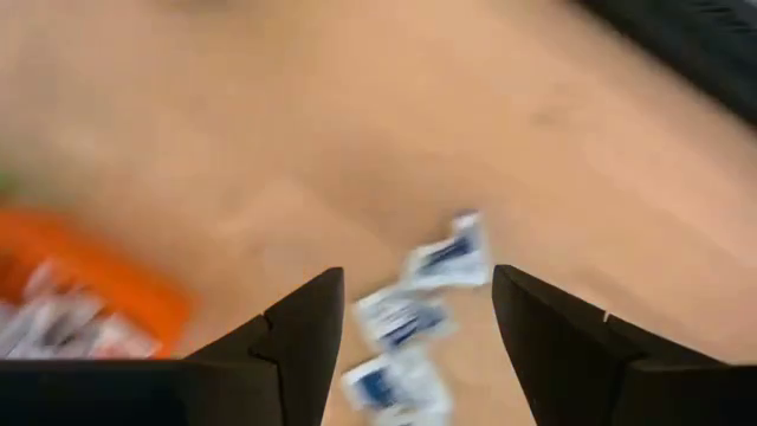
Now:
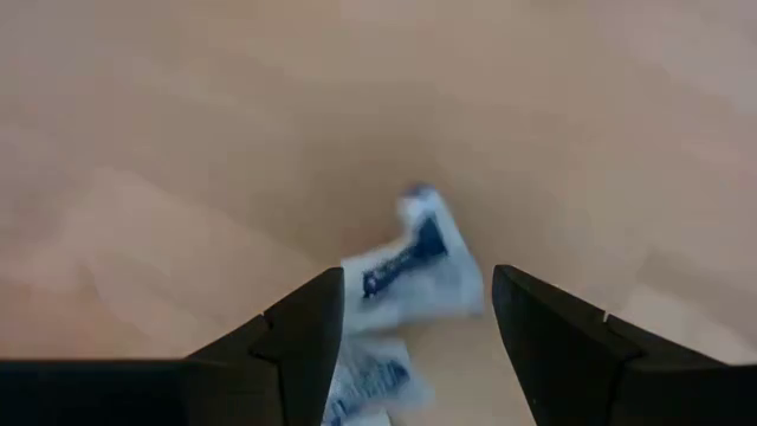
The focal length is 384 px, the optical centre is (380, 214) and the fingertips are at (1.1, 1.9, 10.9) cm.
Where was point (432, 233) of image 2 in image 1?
[467, 240]
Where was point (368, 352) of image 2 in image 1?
[417, 302]
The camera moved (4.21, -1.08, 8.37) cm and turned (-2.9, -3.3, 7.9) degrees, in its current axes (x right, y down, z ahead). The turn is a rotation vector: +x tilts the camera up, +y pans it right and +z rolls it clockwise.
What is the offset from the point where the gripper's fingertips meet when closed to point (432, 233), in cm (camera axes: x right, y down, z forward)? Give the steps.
Match in image 1: (467, 240)
Lens distortion: small
Without the rotation = (467, 240) rotated by (2.9, 3.3, -7.9) degrees = (492, 207)
Shift in x = 492 - 432 = 60 px
Pixels from centre = 492 - 380 = 112 px
Depth = (focal length * move right - pixels from centre * move ahead) / shift = (384 * 4.21 - 112 * 8.37) / 60 = (1616.64 - 937.44) / 60 = 679.2 / 60 = 11.3 cm
Right of the camera = (x - centre x) * depth / focal length = (432 - 380) * 11.3 / 384 = 1.5 cm
Down from the camera = (y - centre y) * depth / focal length = (233 - 214) * 11.3 / 384 = 0.6 cm
Offset = (right, down, depth) - fingertips = (1.5, 0.6, 11.3) - (1.1, 1.9, 10.9) = (0.4, -1.3, 0.4) cm
If I closed now, would that point be between the fingertips? maybe
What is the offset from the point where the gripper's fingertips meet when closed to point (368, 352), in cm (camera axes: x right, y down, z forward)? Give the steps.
Match in image 1: (417, 302)
Lens distortion: small
Without the rotation = (417, 302) rotated by (2.9, 3.3, -7.9) degrees = (449, 275)
Shift in x = 449 - 368 = 81 px
Pixels from centre = 449 - 380 = 69 px
Depth = (focal length * move right - pixels from centre * move ahead) / shift = (384 * 4.21 - 69 * 8.37) / 81 = (1616.64 - 577.53) / 81 = 1039.11 / 81 = 12.8 cm
Right of the camera = (x - centre x) * depth / focal length = (368 - 380) * 12.8 / 384 = -0.4 cm
Down from the camera = (y - centre y) * depth / focal length = (352 - 214) * 12.8 / 384 = 4.6 cm
Offset = (right, down, depth) - fingertips = (-0.4, 4.6, 12.8) - (1.1, 1.9, 10.9) = (-1.5, 2.7, 1.9) cm
If I closed now, would that point be between the fingertips? no
